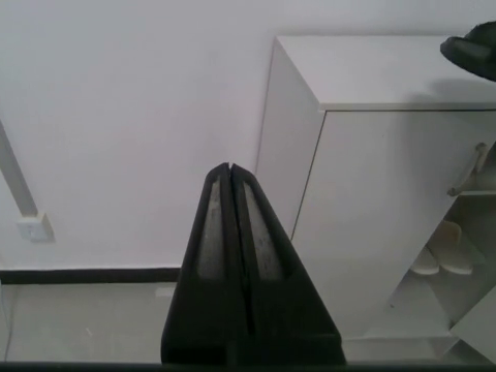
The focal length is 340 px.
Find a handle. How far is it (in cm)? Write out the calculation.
Location: (479, 154)
Opposite edges: (455, 195), (486, 145)
Size in pixels = √((486 - 455)² + (195 - 145)²) = 59 px
Physical size ≈ 7.9 cm
Distance from the camera = focal length · physical size / size in pixels = 340 · 7.9 / 59 = 45.5 cm
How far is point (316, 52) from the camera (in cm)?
49.3
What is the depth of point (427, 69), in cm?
43.8
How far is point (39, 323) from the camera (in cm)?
92.6
